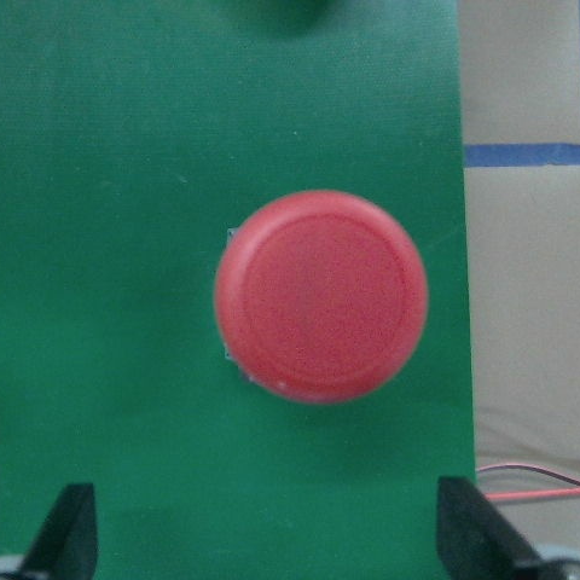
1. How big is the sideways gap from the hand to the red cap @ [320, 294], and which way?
right by 0.014 metres
